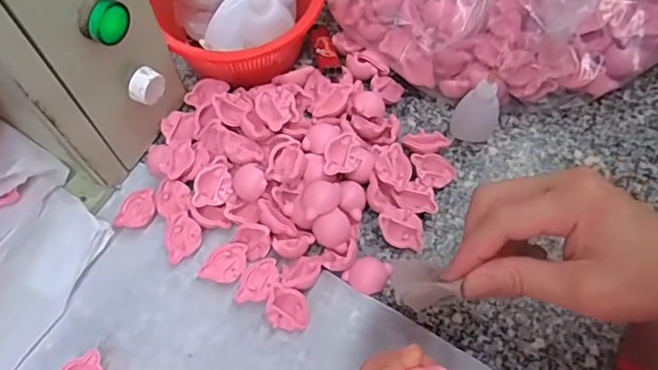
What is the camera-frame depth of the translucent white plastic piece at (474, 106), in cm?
43.1
